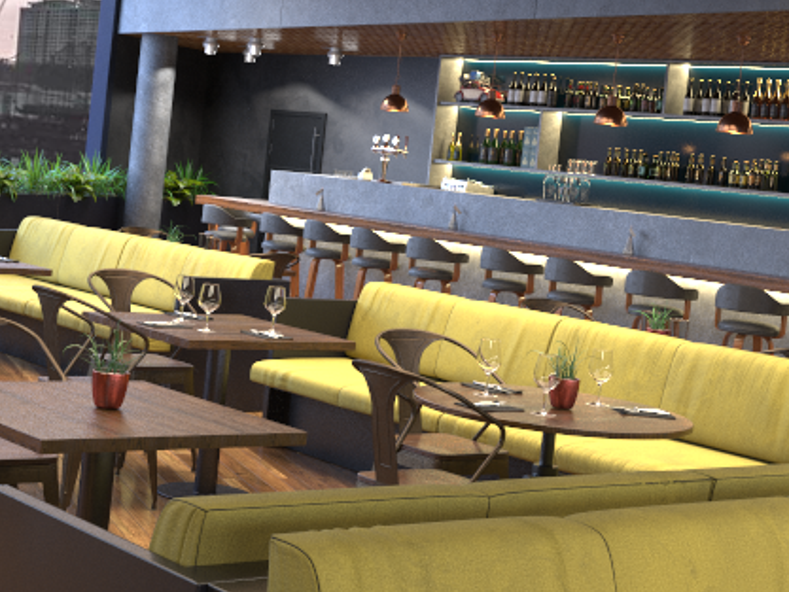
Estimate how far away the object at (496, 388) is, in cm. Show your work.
Opposite edges: (459, 384), (525, 388)
Physical size ≈ 24.9 cm
Size in the image = √((525 - 459)² + (388 - 384)²) = 66 px
Focal length ≈ 1680 px
Depth = focal length · physical size / size in the image = 1680 · 24.9 / 66 = 633.8 cm
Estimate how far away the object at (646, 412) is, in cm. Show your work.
Opposite edges: (607, 408), (673, 414)
Physical size ≈ 24.1 cm
Size in the image = √((673 - 607)² + (414 - 408)²) = 66 px
Depth = focal length · physical size / size in the image = 1680 · 24.1 / 66 = 613.5 cm
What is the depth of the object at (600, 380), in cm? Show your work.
Opposite edges: (600, 350), (600, 407)
Physical size ≈ 21.1 cm
Size in the image = 407 - 350 = 57 px
Depth = focal length · physical size / size in the image = 1680 · 21.1 / 57 = 621.9 cm
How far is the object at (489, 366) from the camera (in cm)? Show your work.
Opposite edges: (487, 338), (493, 394)
Physical size ≈ 20.8 cm
Size in the image = √((493 - 487)² + (394 - 338)²) = 56 px
Depth = focal length · physical size / size in the image = 1680 · 20.8 / 56 = 624.0 cm
